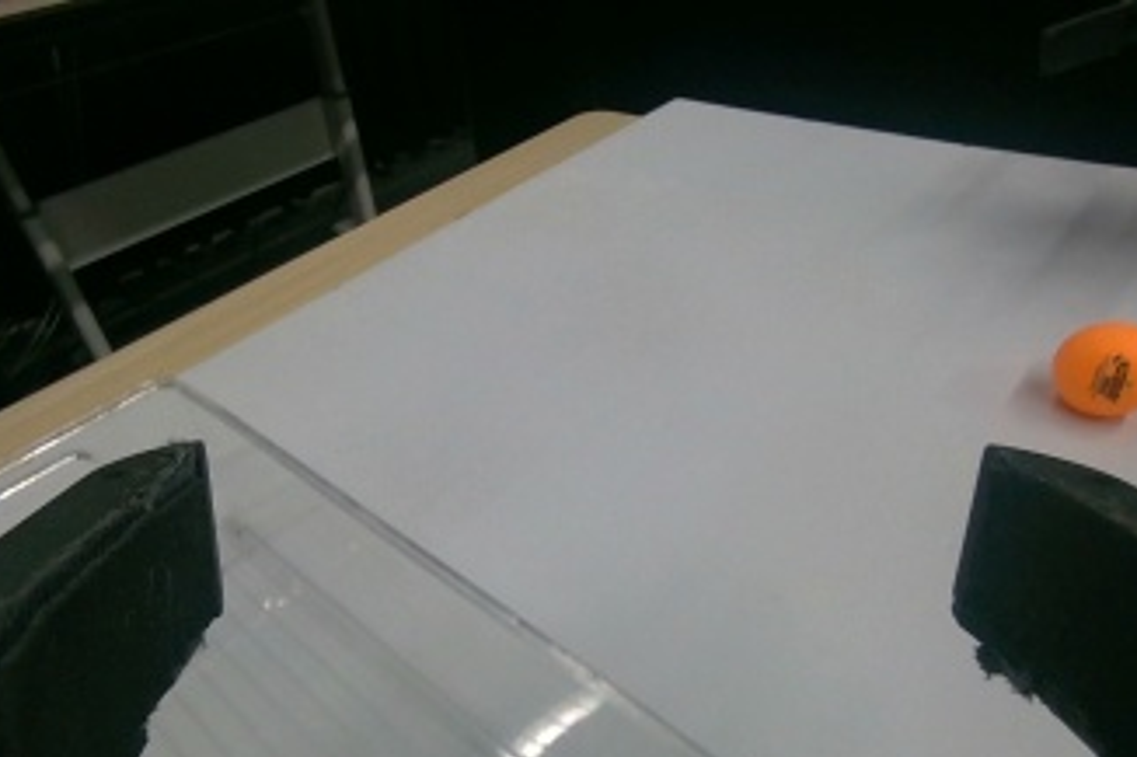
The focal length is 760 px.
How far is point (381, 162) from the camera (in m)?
2.380
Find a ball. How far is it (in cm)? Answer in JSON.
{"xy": [1110, 368], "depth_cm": 30.6}
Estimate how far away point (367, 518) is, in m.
0.316
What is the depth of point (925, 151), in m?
0.565
